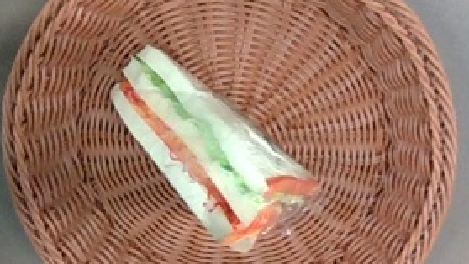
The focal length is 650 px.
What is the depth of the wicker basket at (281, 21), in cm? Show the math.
Physical span ≈ 29.0 cm
Opposite edges: (4, 138), (454, 138)
Span in the image = 454 - 4 = 450 px
Distance = focal length · physical span / span in the image = 650 · 29.0 / 450 = 41.9 cm
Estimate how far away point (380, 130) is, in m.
0.45
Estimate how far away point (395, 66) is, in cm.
40.9
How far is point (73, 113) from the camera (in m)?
0.46
